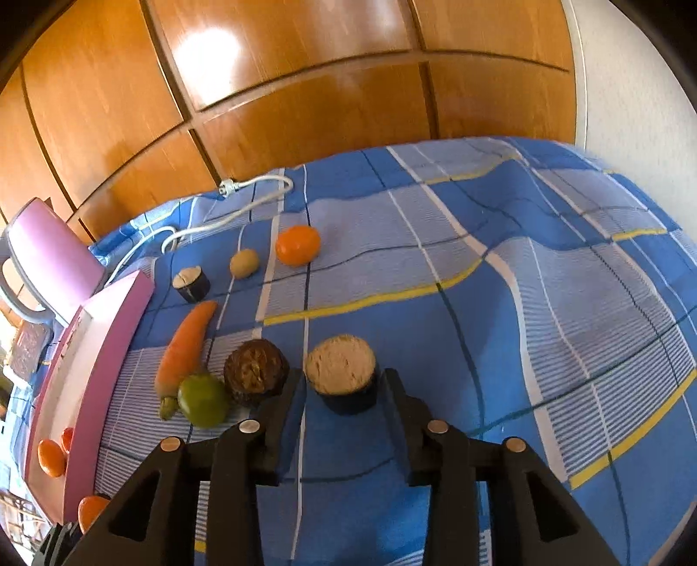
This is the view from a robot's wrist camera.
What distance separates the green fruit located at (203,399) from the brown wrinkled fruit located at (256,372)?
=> 35mm
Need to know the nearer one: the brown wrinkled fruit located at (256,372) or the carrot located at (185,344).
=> The brown wrinkled fruit
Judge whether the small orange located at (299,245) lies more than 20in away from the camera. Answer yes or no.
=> No
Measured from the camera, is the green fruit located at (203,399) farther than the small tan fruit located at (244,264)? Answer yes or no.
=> No
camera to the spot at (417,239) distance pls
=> 212mm
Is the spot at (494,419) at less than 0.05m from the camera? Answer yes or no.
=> No
